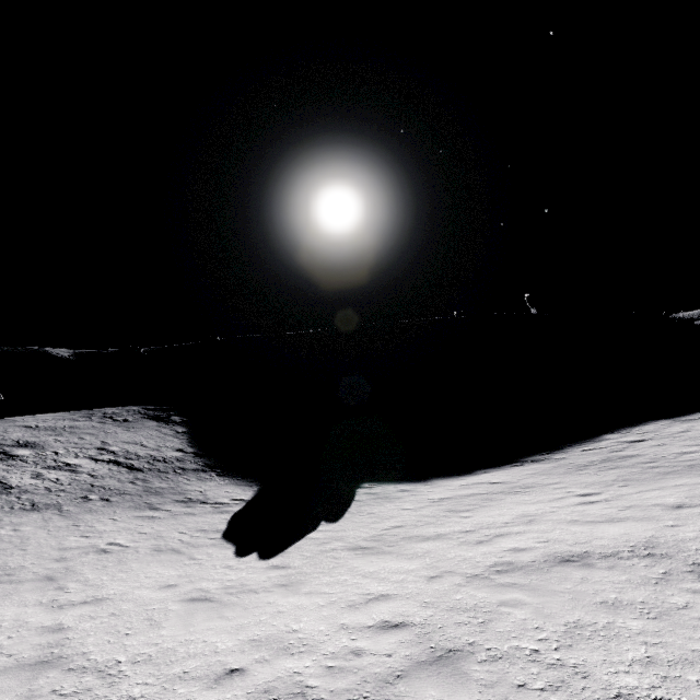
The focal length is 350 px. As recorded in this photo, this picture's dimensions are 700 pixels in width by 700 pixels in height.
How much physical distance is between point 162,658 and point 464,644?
4356 millimetres

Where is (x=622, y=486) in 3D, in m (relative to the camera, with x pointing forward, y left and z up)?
(11.65, -9.08, -4.53)

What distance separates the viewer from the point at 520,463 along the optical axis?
17641mm

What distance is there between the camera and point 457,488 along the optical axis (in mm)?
15188

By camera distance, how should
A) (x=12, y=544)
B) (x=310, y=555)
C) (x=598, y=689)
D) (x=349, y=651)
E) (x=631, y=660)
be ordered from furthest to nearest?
(x=12, y=544), (x=310, y=555), (x=349, y=651), (x=631, y=660), (x=598, y=689)

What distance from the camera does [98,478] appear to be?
58.5 feet

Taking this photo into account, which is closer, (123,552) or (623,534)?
(623,534)

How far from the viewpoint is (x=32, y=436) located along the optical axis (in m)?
24.0

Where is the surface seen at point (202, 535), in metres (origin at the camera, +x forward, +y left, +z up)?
(11.52, 4.84, -6.10)

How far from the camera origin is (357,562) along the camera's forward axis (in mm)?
8625

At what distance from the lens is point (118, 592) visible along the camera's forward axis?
7.58 metres

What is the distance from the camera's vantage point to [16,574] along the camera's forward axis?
8.46 metres

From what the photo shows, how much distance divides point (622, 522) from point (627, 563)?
8.45 ft

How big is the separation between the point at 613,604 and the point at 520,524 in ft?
14.9

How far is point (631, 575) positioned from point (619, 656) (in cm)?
257

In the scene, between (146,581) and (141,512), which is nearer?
(146,581)

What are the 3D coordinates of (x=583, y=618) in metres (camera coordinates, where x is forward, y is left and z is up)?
(5.05, -3.37, -3.88)

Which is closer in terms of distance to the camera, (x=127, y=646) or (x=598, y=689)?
(x=598, y=689)

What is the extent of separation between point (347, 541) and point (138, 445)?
20.5 meters

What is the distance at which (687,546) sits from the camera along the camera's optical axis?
6.83m

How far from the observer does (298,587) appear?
294 inches

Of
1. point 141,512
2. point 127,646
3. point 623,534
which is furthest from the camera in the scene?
point 141,512

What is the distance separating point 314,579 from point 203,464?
16346 mm
